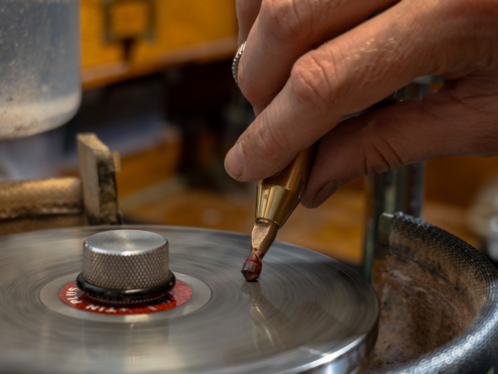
depth at the silver center nut - 357 mm
the brass dop stick depth (from camera) - 389 mm
the spot at pixel 21,23 depth estimate - 453 mm
